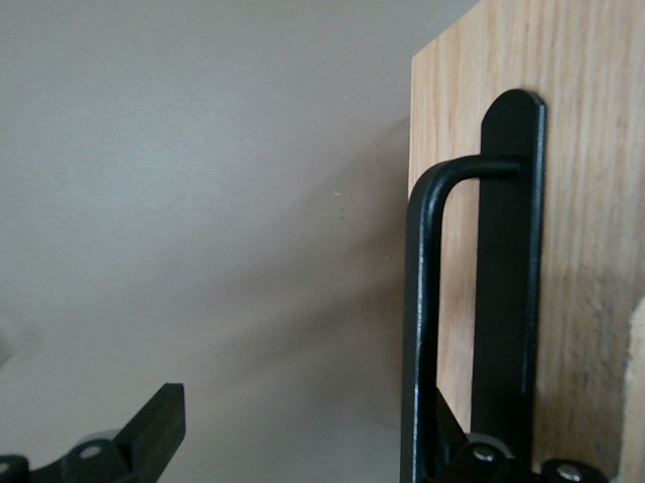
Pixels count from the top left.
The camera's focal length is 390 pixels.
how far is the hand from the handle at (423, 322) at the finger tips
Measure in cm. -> 7.1
